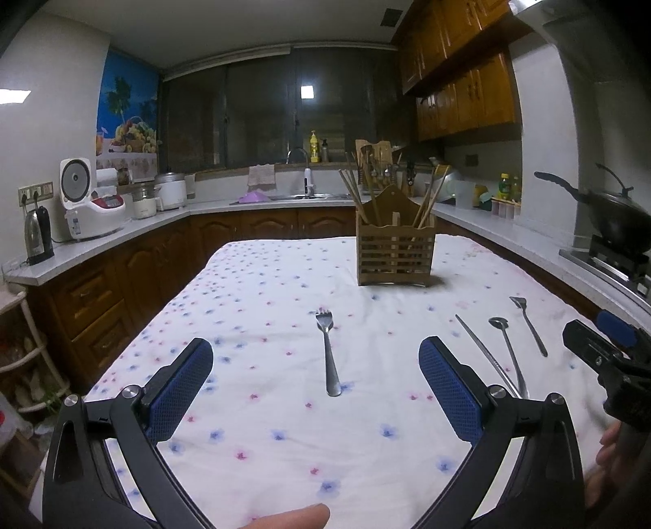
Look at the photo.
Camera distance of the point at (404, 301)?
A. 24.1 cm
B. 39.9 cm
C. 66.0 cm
B.

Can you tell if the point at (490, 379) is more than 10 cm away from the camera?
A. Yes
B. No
A.

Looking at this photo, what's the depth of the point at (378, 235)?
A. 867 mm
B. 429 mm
B.

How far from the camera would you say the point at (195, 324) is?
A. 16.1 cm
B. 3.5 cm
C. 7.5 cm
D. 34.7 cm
D.

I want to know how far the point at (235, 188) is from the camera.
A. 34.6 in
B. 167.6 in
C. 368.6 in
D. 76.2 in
D.

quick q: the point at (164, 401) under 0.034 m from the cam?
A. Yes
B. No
B.

